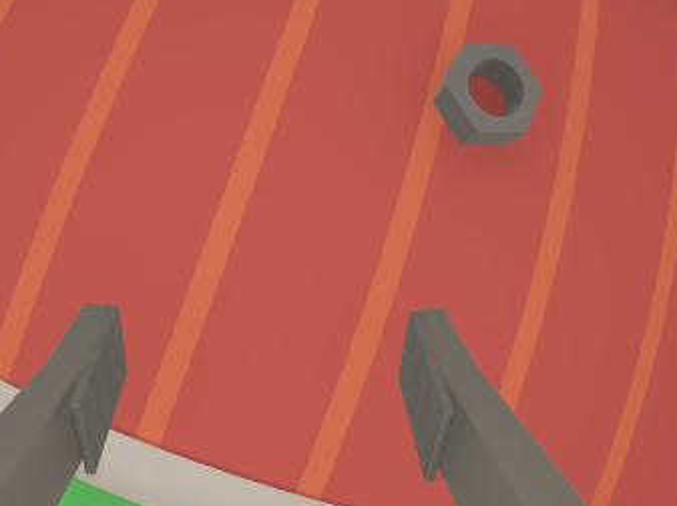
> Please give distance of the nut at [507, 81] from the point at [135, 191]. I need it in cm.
around 11.0 cm
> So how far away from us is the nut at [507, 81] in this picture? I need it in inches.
around 6.4 in
